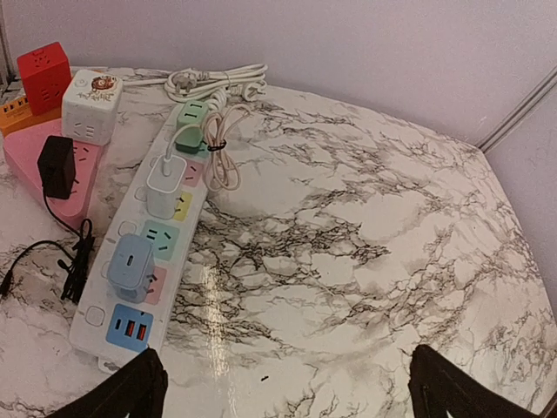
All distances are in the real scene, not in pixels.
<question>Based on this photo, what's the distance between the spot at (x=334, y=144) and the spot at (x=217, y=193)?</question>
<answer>I'd say 0.224 m.</answer>
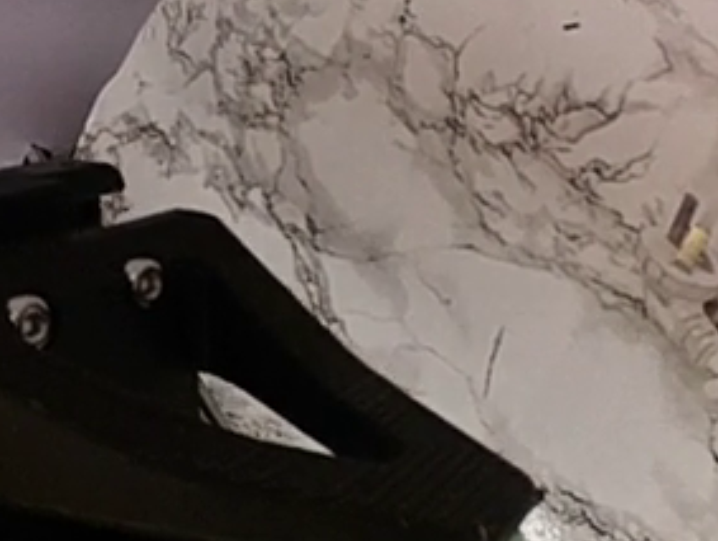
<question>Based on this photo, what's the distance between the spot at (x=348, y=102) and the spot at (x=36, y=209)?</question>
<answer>I'd say 0.318 m.</answer>
